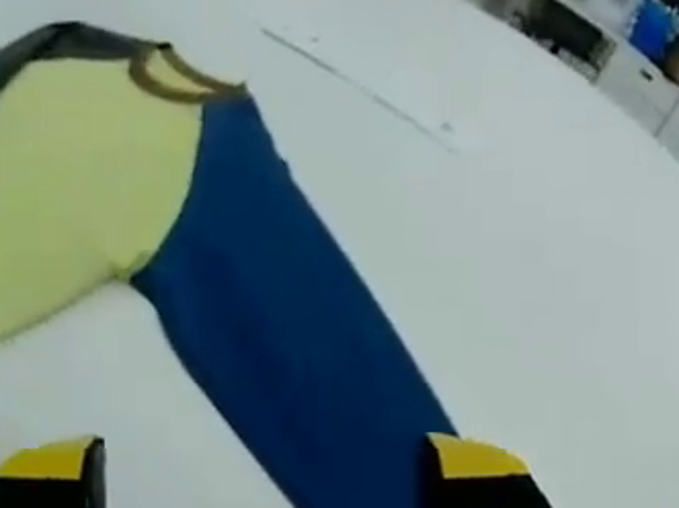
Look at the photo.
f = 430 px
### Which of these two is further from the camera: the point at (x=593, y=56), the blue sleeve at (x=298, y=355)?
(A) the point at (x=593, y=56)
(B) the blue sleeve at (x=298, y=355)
A

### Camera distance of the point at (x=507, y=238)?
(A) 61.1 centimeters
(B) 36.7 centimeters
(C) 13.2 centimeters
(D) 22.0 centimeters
B

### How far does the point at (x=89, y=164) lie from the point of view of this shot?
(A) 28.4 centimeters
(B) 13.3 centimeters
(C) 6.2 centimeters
A

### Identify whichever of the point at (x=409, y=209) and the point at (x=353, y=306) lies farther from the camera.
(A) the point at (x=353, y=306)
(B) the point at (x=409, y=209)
B

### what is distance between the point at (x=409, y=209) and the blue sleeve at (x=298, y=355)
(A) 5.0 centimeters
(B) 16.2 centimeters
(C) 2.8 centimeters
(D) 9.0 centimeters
B

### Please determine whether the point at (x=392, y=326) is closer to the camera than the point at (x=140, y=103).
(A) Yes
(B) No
A

